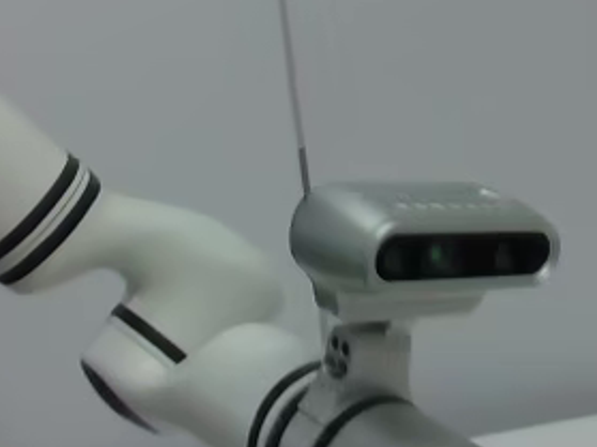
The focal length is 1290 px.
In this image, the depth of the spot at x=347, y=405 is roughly 0.48 meters.
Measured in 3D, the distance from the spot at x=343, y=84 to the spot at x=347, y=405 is 0.43 meters.
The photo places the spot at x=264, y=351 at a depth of 0.54 meters.
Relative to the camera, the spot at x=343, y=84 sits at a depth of 0.88 meters.
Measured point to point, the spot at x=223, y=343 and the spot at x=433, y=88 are 0.38 meters apart.
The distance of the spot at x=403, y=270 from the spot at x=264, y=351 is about 0.11 meters.
